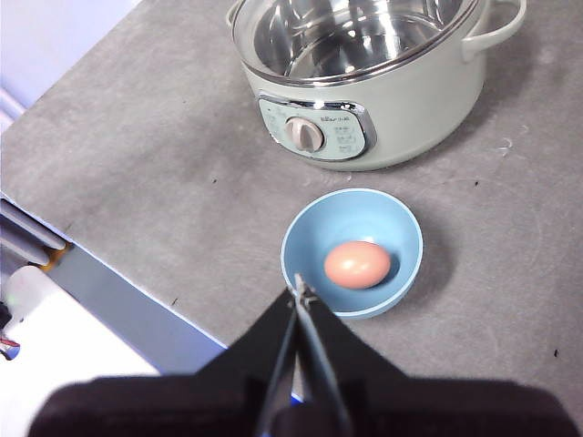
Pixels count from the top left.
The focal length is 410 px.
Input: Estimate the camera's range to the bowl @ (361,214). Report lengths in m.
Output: 0.390 metres
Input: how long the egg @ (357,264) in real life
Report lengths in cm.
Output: 5.8 centimetres
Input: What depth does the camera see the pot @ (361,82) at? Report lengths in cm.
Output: 33.4 centimetres
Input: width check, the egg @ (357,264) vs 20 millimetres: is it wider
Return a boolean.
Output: True
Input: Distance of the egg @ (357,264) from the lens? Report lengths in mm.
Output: 347 millimetres
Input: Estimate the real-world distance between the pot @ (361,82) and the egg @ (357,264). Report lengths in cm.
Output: 15.0 centimetres
